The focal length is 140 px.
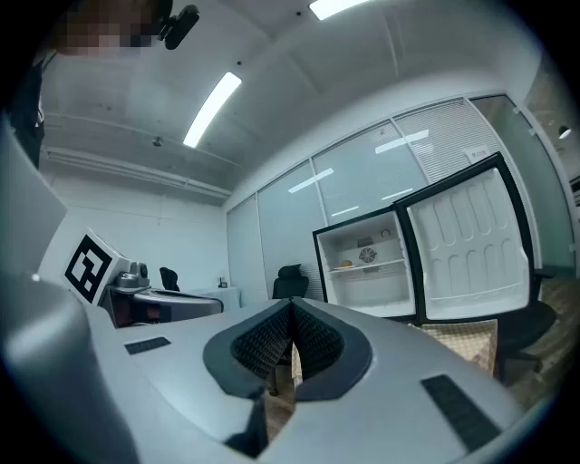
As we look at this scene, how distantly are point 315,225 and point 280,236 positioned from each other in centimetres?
53.5

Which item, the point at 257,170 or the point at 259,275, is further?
the point at 257,170

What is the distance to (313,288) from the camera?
4.776ft

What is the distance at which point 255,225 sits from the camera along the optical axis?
2.203m

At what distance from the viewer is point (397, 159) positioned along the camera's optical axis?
3.450ft

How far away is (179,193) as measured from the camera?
7.609ft

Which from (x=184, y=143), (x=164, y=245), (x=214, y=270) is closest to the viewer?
(x=184, y=143)

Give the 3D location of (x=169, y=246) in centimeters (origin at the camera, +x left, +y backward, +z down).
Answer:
(214.6, -196.2, 25.7)

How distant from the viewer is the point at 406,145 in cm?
99.0

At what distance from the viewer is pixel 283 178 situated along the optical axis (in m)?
1.955

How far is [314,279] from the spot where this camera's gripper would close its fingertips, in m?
1.467

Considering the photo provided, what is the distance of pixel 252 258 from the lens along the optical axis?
2.143 meters

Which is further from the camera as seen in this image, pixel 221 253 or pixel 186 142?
pixel 221 253

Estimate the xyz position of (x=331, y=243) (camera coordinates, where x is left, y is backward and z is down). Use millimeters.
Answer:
(-234, -770, 68)

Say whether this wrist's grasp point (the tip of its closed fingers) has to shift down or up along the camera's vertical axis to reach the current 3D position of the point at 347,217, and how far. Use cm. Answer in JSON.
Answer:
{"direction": "up", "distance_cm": 20.2}

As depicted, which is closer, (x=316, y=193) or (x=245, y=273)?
(x=316, y=193)

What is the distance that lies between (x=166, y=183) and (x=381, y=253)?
3.089 metres

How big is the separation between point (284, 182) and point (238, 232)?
4.190 ft

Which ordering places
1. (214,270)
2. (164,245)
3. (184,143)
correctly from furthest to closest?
1. (214,270)
2. (164,245)
3. (184,143)

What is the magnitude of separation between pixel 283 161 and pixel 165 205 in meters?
2.361

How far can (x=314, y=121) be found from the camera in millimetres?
1716

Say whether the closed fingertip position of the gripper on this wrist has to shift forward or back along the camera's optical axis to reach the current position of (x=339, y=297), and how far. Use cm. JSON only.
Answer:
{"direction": "forward", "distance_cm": 57.1}

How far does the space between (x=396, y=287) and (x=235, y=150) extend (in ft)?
11.379

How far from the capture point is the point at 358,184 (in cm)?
129.0

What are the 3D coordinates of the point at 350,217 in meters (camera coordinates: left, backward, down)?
(-0.602, -1.317, -0.138)

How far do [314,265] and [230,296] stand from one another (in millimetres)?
1669

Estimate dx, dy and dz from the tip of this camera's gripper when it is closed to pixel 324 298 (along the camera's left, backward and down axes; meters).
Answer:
(-0.172, -0.506, 0.271)
